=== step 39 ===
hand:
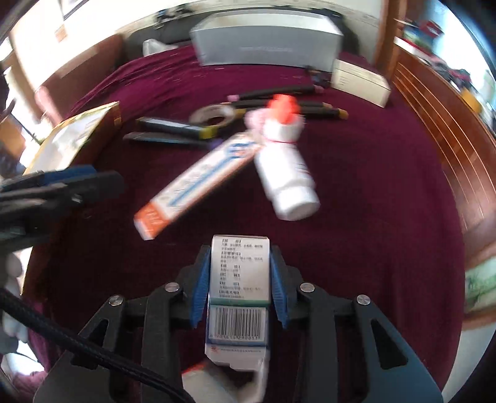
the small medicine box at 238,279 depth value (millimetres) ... 103
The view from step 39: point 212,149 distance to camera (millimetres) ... 210
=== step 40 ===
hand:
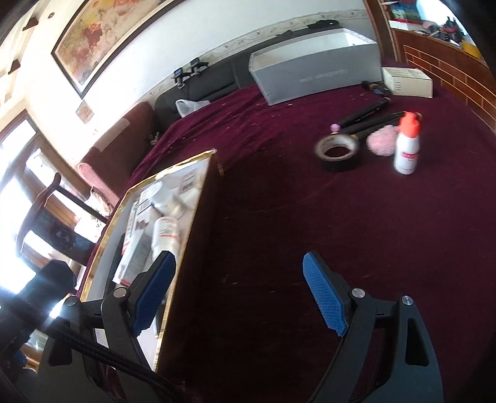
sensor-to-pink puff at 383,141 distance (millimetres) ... 161
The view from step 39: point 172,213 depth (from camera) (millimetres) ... 153
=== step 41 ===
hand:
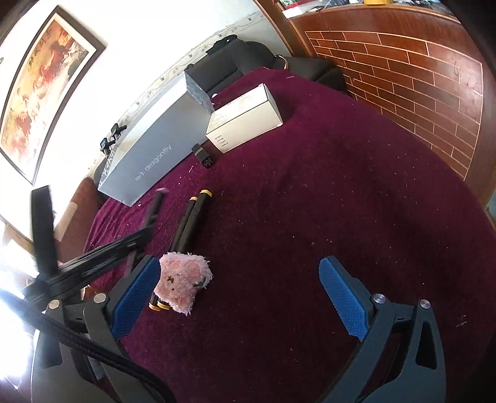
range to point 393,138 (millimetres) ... 127
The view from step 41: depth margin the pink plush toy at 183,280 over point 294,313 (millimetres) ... 41
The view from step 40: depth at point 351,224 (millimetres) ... 157
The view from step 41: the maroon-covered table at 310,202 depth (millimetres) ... 158
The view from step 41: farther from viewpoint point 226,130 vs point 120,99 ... point 120,99
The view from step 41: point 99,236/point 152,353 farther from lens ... point 99,236
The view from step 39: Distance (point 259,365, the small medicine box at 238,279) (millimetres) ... 55
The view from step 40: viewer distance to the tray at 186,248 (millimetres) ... 179
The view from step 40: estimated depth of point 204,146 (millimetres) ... 403
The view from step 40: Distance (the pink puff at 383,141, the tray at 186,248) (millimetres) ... 243
